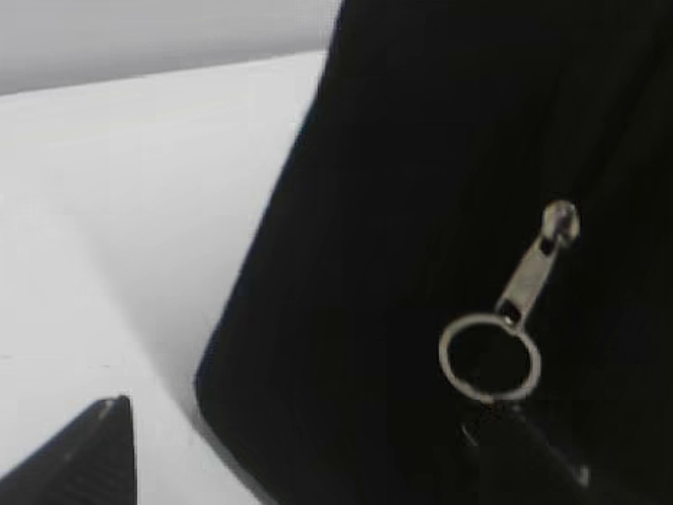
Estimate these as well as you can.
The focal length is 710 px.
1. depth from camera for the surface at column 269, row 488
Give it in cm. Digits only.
20.0
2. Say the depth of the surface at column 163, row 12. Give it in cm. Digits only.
37.8
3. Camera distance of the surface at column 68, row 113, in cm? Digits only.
33.2
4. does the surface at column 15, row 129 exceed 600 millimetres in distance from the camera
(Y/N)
N
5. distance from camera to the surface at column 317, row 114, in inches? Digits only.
7.4
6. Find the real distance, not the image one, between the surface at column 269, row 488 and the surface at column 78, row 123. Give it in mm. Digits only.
206
